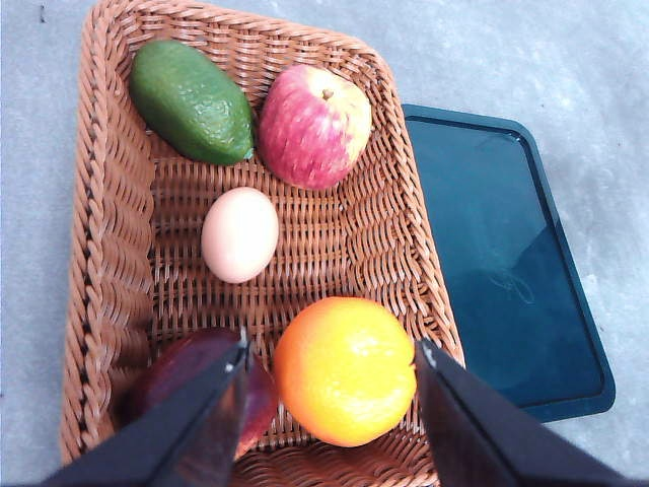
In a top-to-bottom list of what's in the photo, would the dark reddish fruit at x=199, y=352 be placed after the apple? yes
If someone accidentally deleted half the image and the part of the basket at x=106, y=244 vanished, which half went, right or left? left
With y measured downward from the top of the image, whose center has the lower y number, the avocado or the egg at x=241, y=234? the avocado
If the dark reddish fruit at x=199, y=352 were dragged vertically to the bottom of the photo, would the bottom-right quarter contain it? no
